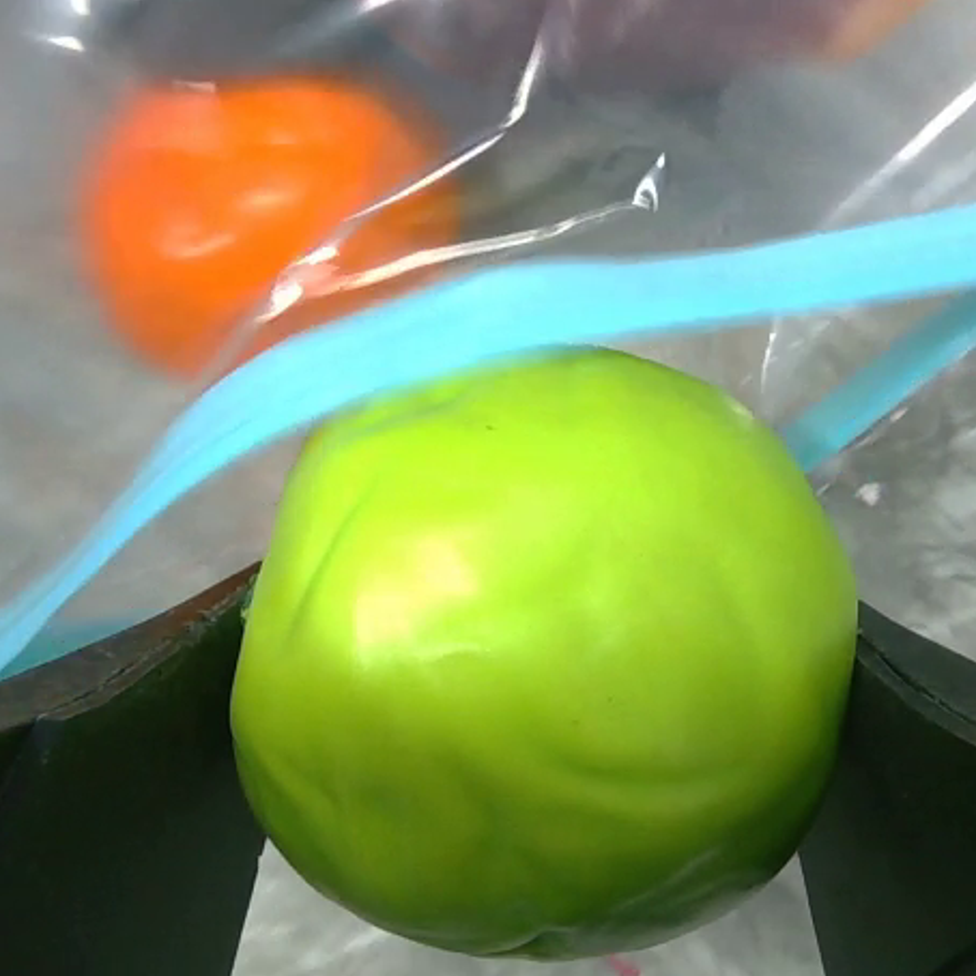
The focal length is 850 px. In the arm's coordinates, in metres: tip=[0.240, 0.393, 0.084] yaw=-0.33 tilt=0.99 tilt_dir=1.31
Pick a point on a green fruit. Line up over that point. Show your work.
Green fruit: pixel (542, 676)
Going straight down, the gripper lands at: (532, 571)
Error right in the picture ≈ 0.011 m
Error up in the picture ≈ -0.010 m
Picture right, in the arm's axes = (cos(yaw), sin(yaw)) = (cos(-0.33), sin(-0.33)) = (0.946, -0.324)
Picture up, in the arm's axes = (-sin(yaw), cos(yaw)) = (0.324, 0.946)
Move = error right · picture right + error up · picture up = 0.011 · (0.946, -0.324) + (-0.010) · (0.324, 0.946) = (0.007, -0.013) m
New position = tip + move = (0.240, 0.393) + (0.007, -0.013) = (0.247, 0.380) m
Length of the move = √(0.007² + (-0.013)²) = 0.015 m
Already lined up (within 0.02 m)? 0.015 < 0.02, so yes
